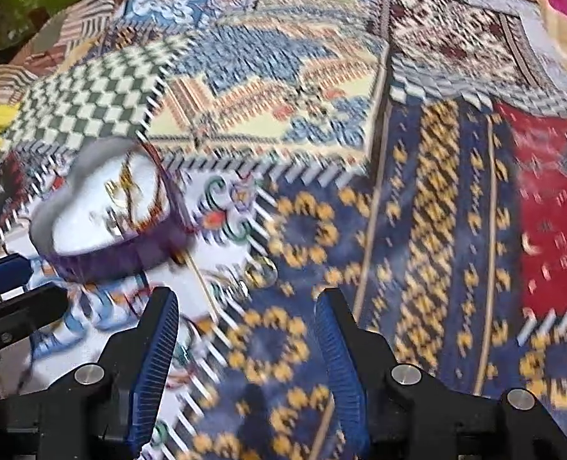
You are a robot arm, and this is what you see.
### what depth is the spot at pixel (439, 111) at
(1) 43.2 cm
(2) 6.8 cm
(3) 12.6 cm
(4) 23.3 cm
(4) 23.3 cm

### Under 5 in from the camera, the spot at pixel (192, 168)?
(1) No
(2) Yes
(1) No

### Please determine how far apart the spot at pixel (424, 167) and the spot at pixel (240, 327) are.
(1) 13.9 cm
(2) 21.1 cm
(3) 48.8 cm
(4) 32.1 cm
(1) 13.9 cm

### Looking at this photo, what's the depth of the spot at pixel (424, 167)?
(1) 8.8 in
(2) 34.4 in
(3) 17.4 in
(1) 8.8 in

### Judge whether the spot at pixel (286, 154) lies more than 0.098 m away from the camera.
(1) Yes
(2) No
(1) Yes

